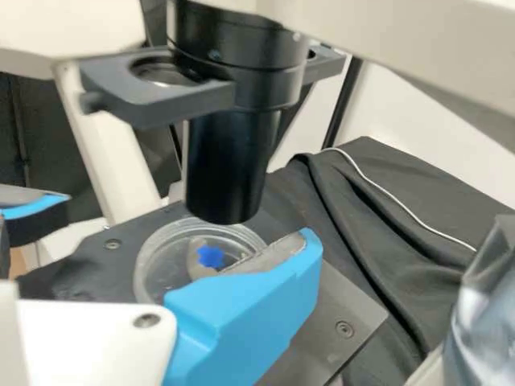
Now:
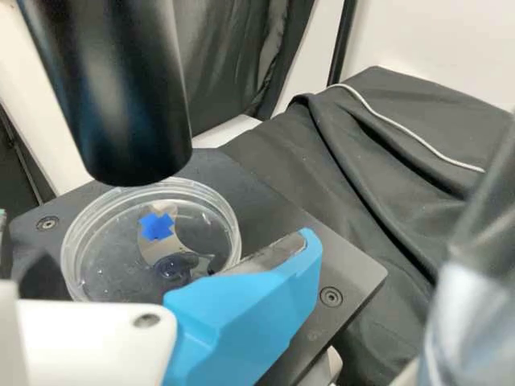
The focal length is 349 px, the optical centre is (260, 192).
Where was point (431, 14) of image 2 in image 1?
[418, 100]
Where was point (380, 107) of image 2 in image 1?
[370, 173]
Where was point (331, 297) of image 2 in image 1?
[344, 330]
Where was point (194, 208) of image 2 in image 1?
[237, 248]
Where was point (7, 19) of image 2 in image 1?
hidden
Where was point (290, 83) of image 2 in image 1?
[288, 141]
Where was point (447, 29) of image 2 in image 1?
[430, 114]
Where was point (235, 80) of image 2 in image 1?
hidden
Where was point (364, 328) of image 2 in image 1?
[353, 372]
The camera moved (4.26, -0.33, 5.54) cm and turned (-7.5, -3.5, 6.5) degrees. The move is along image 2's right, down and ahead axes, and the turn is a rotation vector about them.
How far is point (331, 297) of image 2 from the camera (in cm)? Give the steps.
Same point in image 1: (344, 330)
Lens distortion: small
Corrected for the turn = (344, 330) rotated by (7.5, 3.5, -6.5) degrees = (375, 270)
Shift in x = 375 − 331 = 44 px
Pixels from centre = 375 − 260 = 115 px
Depth = (focal length × move right − pixels from centre × move ahead) / shift = (349 × 4.26 − 115 × 5.54) / 44 = (1486.74 − 637.1) / 44 = 849.64 / 44 = 19.3 cm
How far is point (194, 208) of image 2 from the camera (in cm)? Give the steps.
Same point in image 1: (237, 248)
Lens distortion: small
Corrected for the turn = (237, 248) rotated by (7.5, 3.5, -6.5) degrees = (262, 203)
Shift in x = 262 − 194 = 68 px
Pixels from centre = 262 − 260 = 2 px
Depth = (focal length × move right − pixels from centre × move ahead) / shift = (349 × 4.26 − 2 × 5.54) / 68 = (1486.74 − 11.08) / 68 = 1475.66 / 68 = 21.7 cm
